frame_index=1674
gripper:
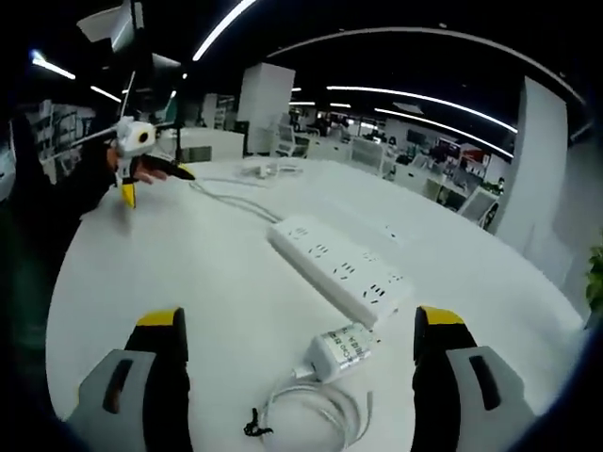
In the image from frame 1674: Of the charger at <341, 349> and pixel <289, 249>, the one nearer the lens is the charger at <341, 349>.
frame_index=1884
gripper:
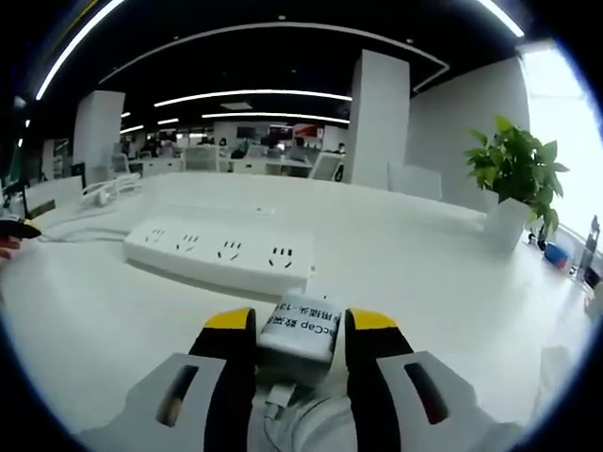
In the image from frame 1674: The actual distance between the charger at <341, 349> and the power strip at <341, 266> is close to one hundred fifteen millimetres.
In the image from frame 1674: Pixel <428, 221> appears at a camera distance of five hundred fifty-six millimetres.
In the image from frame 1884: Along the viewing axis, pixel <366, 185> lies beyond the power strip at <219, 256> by two thousand six hundred twelve millimetres.
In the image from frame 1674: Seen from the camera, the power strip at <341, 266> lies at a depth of two hundred thirty millimetres.
